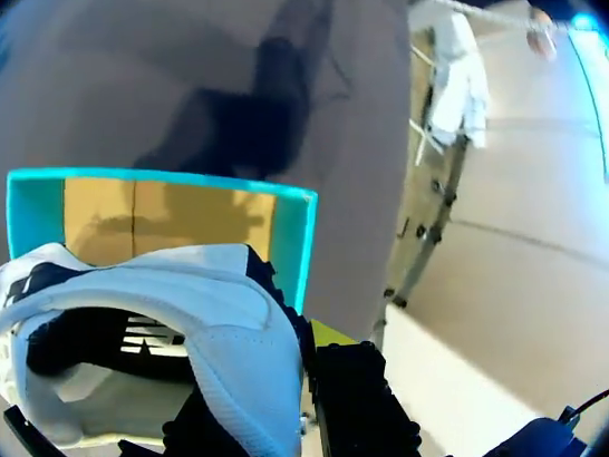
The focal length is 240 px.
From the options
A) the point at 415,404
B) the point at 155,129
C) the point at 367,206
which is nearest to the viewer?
the point at 155,129

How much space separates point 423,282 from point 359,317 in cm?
117.1

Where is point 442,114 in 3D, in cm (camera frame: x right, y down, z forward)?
(86.8, -71.0, 116.5)

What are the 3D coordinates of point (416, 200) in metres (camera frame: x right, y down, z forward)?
(0.727, -0.184, 1.401)

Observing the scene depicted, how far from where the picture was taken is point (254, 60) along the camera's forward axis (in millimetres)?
291

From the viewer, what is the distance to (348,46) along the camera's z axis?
33.2cm

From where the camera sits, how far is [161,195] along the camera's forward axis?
0.284m

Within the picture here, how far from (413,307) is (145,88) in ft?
5.310

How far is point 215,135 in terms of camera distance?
0.982 feet

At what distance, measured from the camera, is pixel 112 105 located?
0.231m

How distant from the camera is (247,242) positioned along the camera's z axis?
33.9 cm

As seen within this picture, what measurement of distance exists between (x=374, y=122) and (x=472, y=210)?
128.7cm

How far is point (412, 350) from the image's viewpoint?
1147 millimetres

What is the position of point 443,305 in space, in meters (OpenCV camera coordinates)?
(0.808, 0.443, 1.144)

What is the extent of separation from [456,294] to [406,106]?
1145 millimetres

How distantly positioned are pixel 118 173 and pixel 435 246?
5.469 ft

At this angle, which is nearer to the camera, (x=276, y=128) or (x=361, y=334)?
(x=276, y=128)

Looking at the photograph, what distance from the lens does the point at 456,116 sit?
3.792 ft

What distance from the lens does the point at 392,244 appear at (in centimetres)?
43.6

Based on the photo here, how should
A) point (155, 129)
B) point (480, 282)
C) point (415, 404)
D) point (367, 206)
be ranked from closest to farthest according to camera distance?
1. point (155, 129)
2. point (367, 206)
3. point (480, 282)
4. point (415, 404)

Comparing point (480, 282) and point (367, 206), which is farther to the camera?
point (480, 282)

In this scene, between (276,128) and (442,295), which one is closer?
(276,128)
